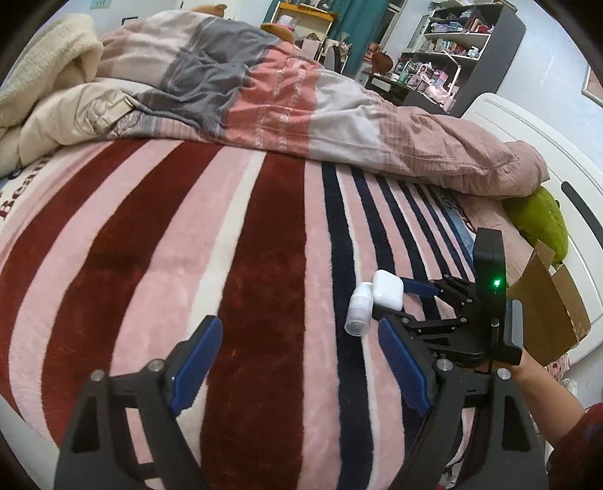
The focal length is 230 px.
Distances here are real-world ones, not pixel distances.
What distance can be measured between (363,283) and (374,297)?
0.020 m

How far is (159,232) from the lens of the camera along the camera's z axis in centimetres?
20.5

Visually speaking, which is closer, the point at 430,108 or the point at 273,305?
the point at 273,305

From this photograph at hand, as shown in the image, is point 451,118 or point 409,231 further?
point 451,118

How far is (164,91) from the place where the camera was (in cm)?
30.4

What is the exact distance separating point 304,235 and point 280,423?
205 millimetres

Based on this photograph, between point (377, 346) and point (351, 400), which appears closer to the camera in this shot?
point (351, 400)

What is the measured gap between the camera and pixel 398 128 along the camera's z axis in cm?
42.2

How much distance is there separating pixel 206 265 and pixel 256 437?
0.509ft

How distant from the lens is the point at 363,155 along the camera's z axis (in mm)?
426

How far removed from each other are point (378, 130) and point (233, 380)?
0.499 meters

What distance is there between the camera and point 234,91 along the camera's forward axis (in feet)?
1.088

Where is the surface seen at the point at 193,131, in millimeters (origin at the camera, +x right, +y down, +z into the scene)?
(-187, -215, 330)

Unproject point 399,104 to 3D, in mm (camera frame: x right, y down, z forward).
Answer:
(640, -978, 1164)

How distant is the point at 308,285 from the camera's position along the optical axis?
0.232m

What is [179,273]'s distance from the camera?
0.188m

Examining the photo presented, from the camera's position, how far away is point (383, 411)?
16.7cm

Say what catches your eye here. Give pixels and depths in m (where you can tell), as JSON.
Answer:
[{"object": "case", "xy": [387, 289], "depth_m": 0.252}, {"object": "cardboard box", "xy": [546, 313]}, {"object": "white headboard", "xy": [527, 132]}, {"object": "green plush", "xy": [542, 222]}]
